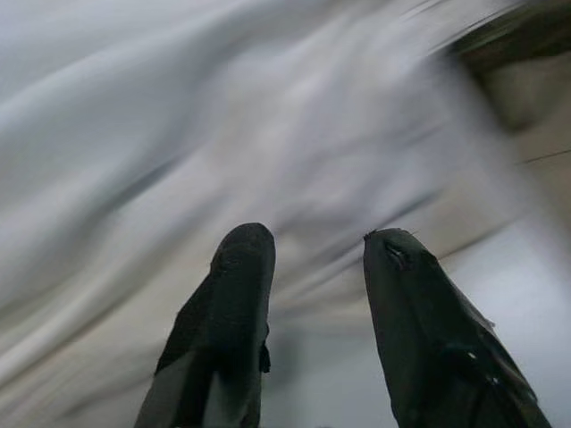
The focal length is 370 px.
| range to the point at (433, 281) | 2.7 in. |
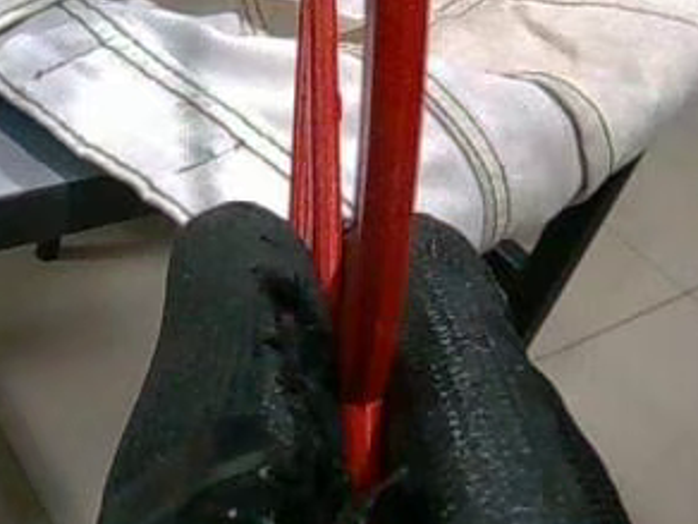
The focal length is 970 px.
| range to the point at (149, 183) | 8.4 in. |
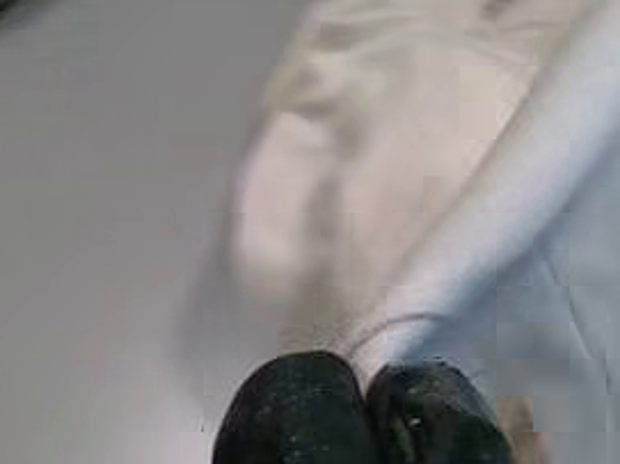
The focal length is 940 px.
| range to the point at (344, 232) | 11.9 in. |
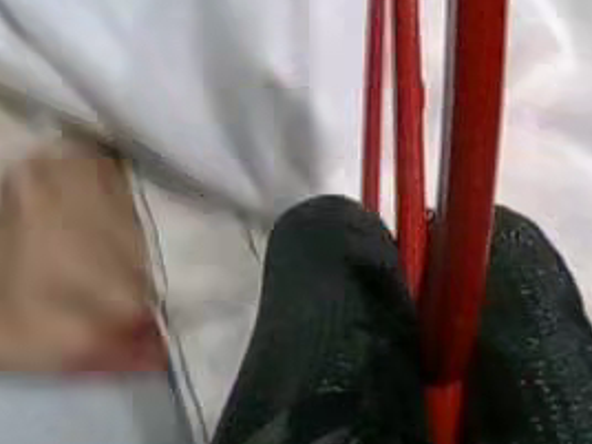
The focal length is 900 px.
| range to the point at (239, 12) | 11.5 in. |
